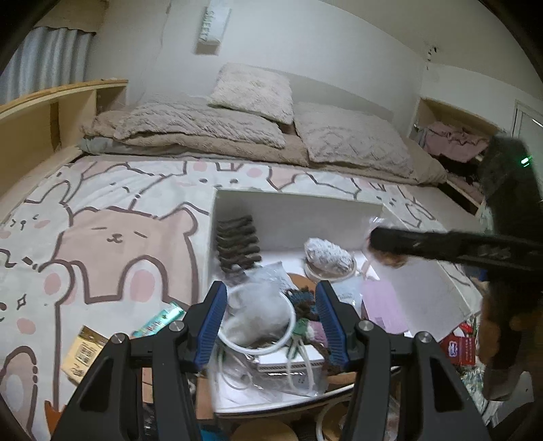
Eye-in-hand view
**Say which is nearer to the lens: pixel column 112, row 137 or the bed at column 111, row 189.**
the bed at column 111, row 189

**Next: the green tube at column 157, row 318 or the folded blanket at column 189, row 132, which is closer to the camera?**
the green tube

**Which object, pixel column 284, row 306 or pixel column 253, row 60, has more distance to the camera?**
pixel column 253, row 60

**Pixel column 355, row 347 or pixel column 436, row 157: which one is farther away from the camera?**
pixel column 436, row 157

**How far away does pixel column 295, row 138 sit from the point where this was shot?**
86.7 cm

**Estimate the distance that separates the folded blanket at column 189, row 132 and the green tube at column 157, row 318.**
65.0 cm

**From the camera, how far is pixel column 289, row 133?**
92.5 cm

